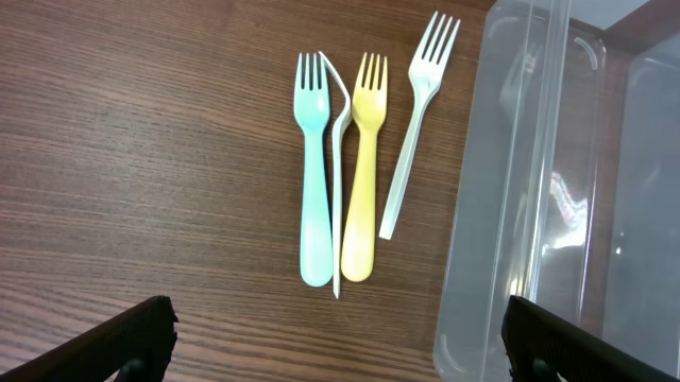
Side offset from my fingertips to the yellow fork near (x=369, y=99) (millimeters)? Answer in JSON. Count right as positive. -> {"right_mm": 21}
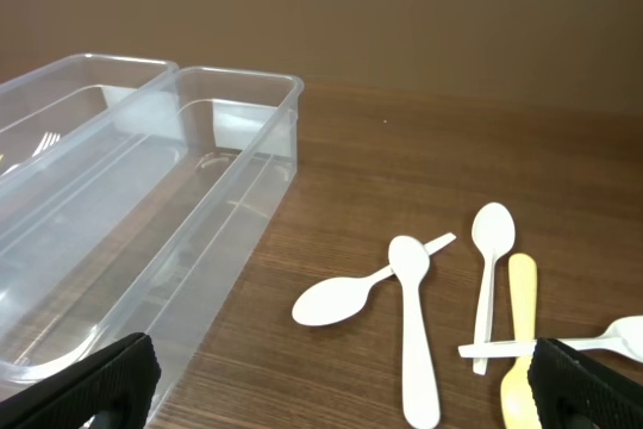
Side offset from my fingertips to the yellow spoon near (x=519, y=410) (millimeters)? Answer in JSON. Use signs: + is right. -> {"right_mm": 104}
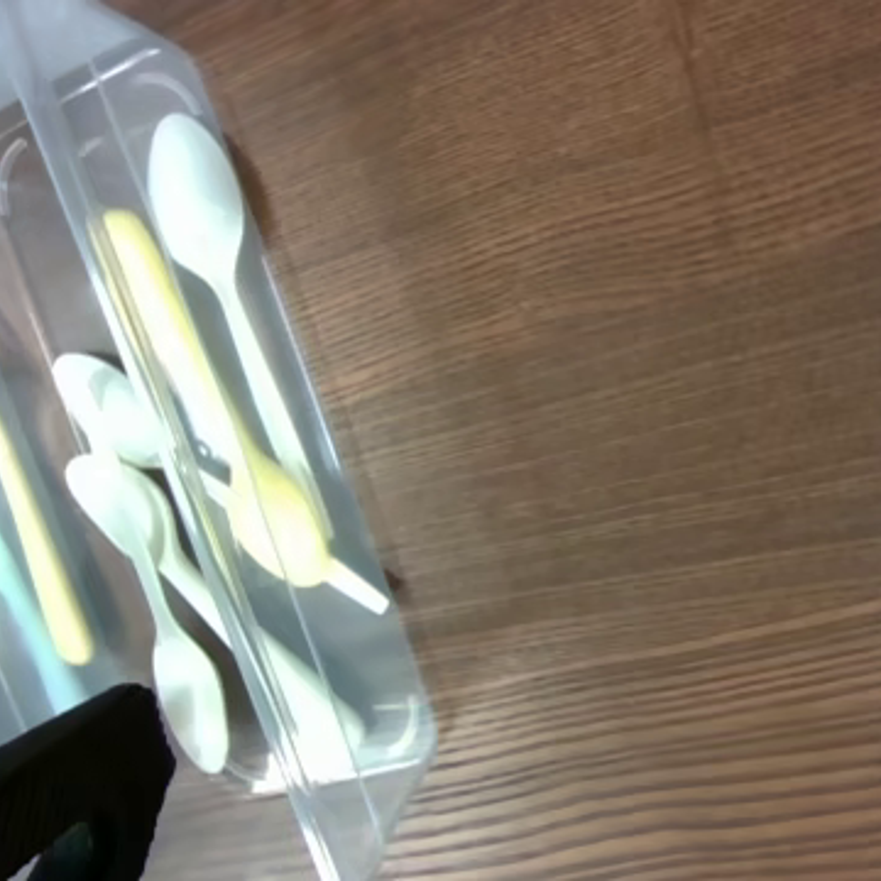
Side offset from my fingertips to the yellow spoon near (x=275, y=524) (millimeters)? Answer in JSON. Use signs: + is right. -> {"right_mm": -103}
